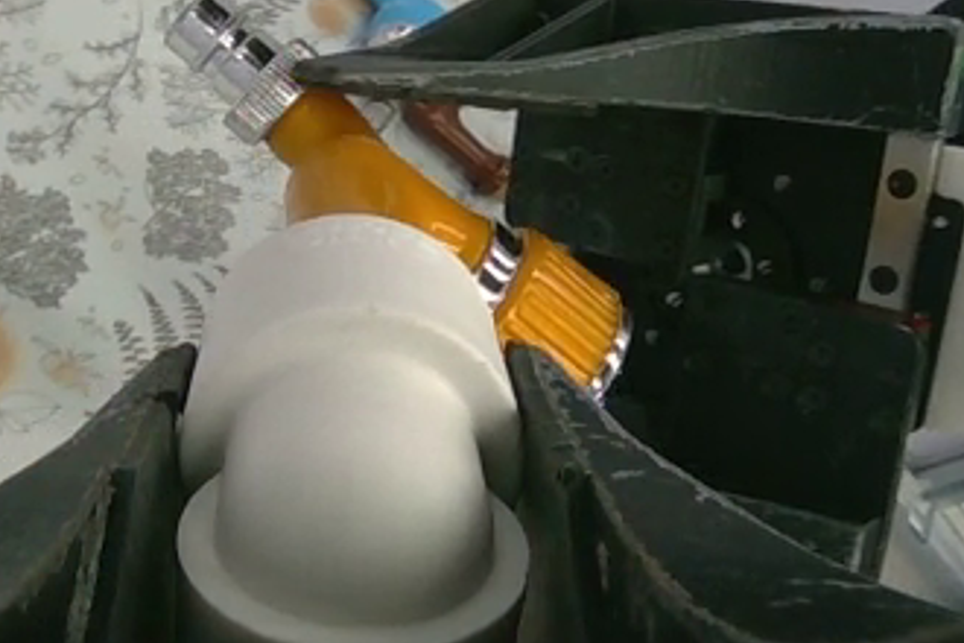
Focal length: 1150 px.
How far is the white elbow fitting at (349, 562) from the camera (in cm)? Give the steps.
Real size: about 3.3 cm
Edges: (178, 558), (526, 567)
Apparent size = sqrt((526 - 178)^2 + (567 - 558)^2) = 348 px
Depth = focal length * real size / apparent size = 1150 * 3.3 / 348 = 10.9 cm
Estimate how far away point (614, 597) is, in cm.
8.8
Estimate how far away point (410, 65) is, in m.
0.215
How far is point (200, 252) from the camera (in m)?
0.539
